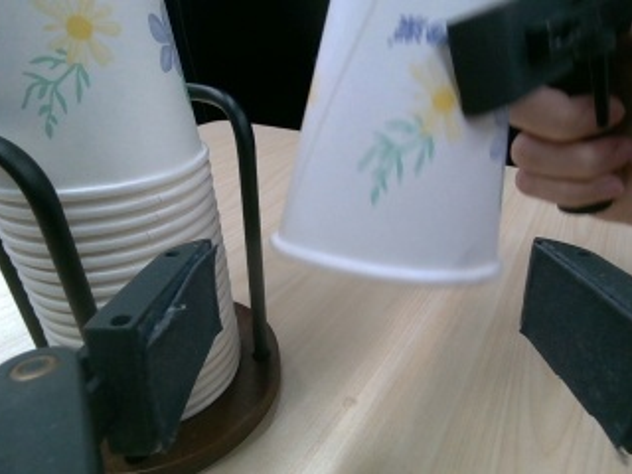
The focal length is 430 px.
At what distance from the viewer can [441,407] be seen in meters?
0.19

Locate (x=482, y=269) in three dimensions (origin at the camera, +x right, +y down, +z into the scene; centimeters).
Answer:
(4.6, 0.9, 11.7)

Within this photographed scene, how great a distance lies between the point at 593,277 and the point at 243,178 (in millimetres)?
115

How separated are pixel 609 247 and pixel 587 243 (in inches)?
0.58

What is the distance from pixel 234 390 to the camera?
0.18 meters

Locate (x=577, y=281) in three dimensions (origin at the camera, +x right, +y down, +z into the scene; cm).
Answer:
(4.9, 0.8, 7.9)

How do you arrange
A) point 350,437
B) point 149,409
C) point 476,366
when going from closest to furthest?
point 149,409 → point 350,437 → point 476,366

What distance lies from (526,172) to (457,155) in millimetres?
110

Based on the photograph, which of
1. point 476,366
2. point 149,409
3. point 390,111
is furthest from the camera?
point 476,366

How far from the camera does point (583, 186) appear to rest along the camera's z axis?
0.19 metres

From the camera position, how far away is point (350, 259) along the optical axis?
0.11 meters

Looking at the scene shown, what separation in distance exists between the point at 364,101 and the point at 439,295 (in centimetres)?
18.6

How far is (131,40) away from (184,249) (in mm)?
68

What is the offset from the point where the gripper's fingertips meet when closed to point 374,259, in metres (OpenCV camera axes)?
(0.002, -0.002, -0.005)

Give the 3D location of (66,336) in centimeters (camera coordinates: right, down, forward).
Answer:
(-8.6, 3.4, 14.9)

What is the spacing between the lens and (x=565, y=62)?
0.11 m

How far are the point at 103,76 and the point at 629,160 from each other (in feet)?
0.69

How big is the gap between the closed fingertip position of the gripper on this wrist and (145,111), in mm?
78

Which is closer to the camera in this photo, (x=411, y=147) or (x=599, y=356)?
(x=599, y=356)

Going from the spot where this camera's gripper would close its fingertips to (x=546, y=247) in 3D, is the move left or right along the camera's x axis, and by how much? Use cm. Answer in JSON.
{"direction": "right", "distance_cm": 3.6}

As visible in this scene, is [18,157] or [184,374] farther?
[18,157]

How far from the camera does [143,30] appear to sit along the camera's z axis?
12.3 cm

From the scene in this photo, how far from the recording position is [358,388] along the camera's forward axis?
0.20 meters

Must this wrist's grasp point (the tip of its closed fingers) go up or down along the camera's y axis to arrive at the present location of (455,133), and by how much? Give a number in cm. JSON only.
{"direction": "up", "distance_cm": 3.3}

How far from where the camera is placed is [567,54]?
11.1 centimetres

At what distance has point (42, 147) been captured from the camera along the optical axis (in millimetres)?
117

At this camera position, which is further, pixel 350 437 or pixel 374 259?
pixel 350 437
